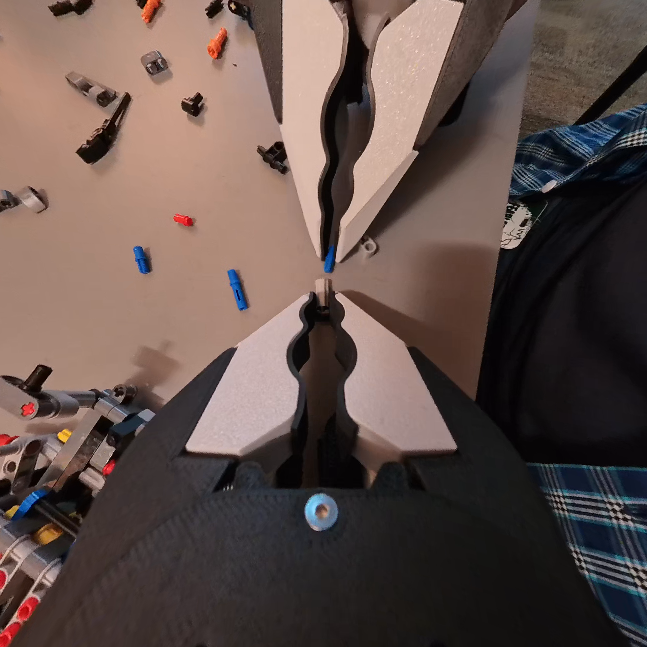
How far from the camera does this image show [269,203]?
169mm

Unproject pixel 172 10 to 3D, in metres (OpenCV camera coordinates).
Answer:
(-0.115, -0.237, 0.206)

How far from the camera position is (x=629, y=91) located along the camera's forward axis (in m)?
1.121

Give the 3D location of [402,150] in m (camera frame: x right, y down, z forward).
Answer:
(0.032, -0.071, 0.111)

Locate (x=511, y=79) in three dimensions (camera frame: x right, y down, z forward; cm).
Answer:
(13.1, -17.0, 19.0)

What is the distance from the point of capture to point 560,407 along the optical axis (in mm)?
134

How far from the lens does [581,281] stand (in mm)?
146

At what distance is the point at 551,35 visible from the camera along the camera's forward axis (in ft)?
4.036

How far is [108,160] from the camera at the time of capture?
0.176 metres

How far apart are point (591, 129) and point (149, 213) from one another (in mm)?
323

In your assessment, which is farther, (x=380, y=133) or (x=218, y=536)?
(x=380, y=133)

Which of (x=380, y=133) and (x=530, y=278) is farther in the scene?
(x=530, y=278)

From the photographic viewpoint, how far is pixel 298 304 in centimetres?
12.0

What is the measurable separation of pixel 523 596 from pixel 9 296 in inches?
9.69

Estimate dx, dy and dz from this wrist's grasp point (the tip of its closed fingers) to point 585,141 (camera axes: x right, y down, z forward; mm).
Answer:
(200, -124, 56)

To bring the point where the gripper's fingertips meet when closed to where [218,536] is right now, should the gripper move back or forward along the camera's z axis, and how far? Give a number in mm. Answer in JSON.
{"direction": "back", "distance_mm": 106}

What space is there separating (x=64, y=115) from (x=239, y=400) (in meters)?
0.248

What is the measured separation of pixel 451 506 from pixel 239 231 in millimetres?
164

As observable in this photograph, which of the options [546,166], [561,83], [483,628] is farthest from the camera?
[561,83]

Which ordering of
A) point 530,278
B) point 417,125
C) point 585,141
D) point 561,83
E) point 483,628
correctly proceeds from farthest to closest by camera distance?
point 561,83
point 585,141
point 530,278
point 417,125
point 483,628

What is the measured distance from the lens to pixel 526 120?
1121mm

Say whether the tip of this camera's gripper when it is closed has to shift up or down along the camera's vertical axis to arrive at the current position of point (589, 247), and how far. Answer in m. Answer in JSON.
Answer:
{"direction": "up", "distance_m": 0.027}

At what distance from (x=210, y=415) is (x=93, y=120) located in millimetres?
233

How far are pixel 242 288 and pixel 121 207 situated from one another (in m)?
0.095

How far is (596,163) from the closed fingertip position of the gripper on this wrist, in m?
0.204

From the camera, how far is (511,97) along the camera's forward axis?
0.186 m

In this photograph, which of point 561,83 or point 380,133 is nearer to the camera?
point 380,133
